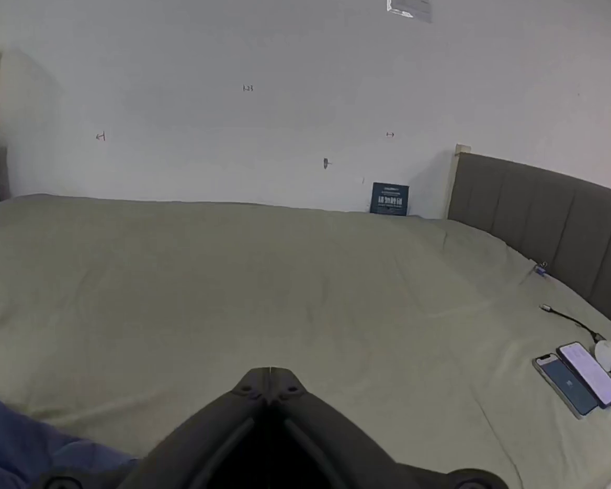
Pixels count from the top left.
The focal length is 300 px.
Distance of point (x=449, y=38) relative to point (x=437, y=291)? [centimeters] 120.9 centimeters
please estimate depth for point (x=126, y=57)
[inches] 36.3 inches
